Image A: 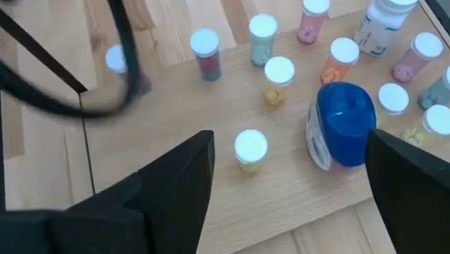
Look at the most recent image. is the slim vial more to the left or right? right
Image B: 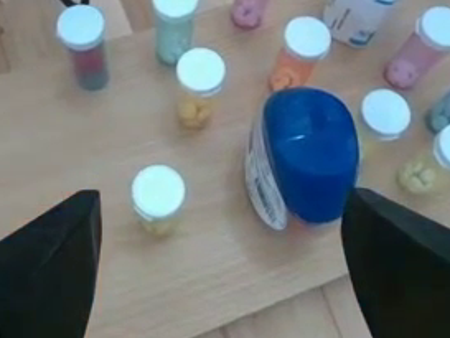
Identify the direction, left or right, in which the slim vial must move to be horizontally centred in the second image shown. right
